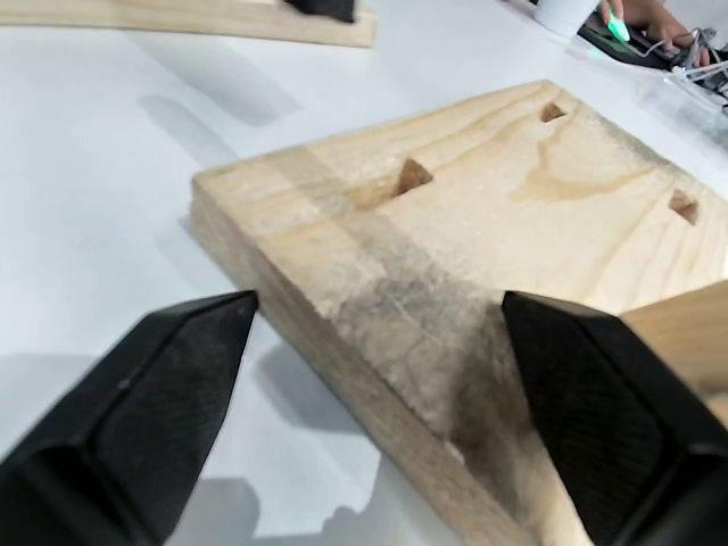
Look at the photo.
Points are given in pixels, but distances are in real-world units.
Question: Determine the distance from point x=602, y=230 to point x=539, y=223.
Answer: 30 mm

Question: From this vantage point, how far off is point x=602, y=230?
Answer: 139 mm

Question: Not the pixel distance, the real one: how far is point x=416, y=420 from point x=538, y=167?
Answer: 132 mm

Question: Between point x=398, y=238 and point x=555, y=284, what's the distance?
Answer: 56 mm

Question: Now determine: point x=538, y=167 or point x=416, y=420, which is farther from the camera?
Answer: point x=538, y=167

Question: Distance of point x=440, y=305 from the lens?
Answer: 94 mm

